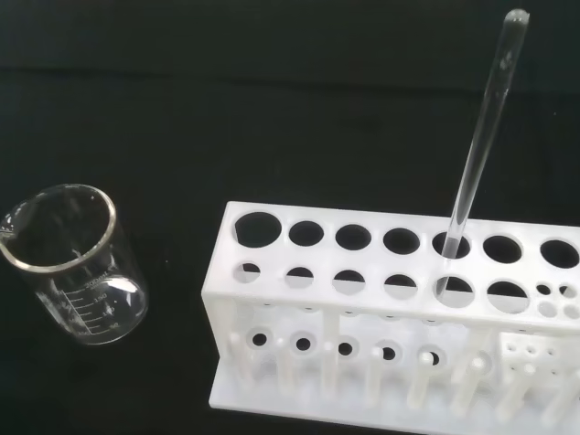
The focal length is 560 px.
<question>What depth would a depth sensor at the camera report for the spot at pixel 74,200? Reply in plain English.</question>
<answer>I'd estimate 36.4 cm.</answer>
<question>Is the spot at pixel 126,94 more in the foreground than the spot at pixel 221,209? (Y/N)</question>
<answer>N</answer>
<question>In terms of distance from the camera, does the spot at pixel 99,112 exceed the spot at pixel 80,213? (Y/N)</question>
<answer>Y</answer>
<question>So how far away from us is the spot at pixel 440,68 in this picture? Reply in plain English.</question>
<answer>Around 57.9 cm.</answer>
